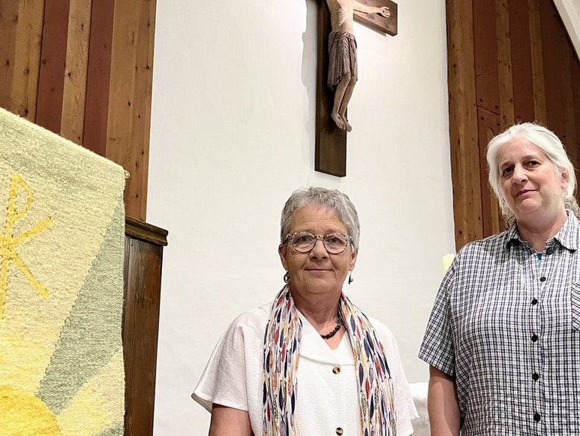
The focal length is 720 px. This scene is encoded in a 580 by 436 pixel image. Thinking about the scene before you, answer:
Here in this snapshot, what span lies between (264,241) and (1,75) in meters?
1.31

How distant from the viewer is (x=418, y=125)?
426 cm

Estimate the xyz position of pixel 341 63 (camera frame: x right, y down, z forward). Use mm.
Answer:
(258, -776, 3661)

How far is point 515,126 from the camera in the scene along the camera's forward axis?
5.54 feet

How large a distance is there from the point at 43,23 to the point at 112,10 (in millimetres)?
320

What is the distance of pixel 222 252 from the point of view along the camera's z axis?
3173 mm

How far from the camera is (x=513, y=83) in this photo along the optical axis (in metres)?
5.01

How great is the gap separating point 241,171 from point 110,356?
2.34 metres

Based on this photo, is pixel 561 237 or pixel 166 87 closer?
pixel 561 237

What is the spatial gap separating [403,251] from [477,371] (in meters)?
2.40

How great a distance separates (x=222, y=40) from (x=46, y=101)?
3.12 feet

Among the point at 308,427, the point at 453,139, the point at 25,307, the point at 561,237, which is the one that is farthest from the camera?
the point at 453,139

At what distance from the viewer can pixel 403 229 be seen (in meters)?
3.97

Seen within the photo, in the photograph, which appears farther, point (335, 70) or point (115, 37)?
point (335, 70)

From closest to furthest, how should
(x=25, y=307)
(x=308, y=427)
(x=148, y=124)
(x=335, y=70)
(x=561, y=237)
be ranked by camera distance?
(x=25, y=307)
(x=308, y=427)
(x=561, y=237)
(x=148, y=124)
(x=335, y=70)

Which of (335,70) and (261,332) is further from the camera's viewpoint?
(335,70)

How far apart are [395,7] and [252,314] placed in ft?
10.2

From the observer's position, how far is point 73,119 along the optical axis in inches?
111

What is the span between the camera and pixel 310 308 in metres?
1.52

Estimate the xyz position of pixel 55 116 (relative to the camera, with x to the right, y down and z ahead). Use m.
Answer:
(-0.89, -0.38, 2.78)

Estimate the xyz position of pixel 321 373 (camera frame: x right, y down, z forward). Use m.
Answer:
(0.06, 0.31, 1.42)

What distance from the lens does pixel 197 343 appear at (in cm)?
300

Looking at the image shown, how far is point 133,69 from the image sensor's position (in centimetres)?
302
